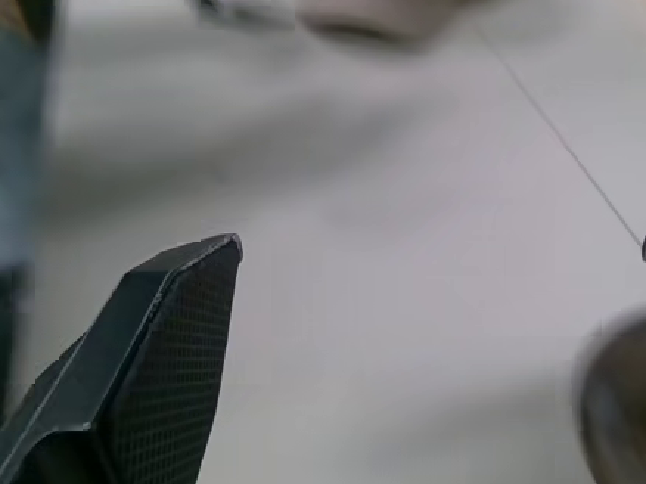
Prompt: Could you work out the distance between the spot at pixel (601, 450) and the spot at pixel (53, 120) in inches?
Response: 16.6 inches or so.

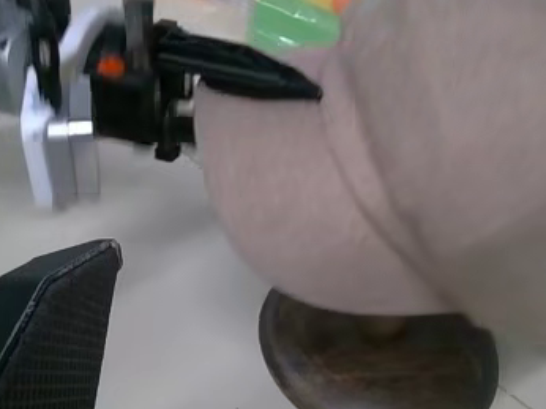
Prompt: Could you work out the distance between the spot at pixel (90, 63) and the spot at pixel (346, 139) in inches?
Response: 4.7 inches or so.

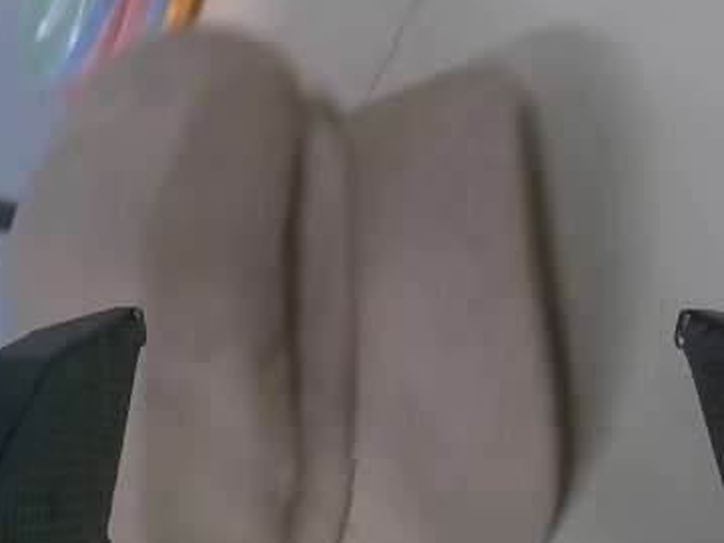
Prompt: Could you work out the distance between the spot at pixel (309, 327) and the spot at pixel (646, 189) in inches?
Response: 3.5 inches or so.

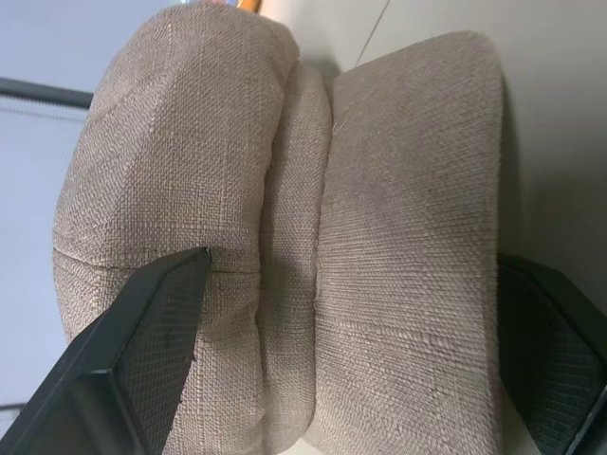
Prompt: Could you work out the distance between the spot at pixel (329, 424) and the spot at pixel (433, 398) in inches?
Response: 1.9 inches or so.

